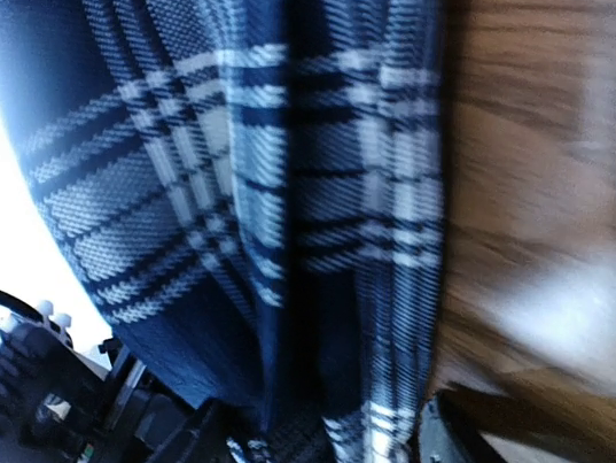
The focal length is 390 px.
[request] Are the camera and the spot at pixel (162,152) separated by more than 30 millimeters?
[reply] yep
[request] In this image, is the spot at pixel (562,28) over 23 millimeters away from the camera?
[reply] yep
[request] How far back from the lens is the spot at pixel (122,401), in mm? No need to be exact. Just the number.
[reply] 137
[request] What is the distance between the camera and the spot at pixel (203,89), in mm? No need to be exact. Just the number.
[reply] 68
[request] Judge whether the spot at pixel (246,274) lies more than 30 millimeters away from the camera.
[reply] yep
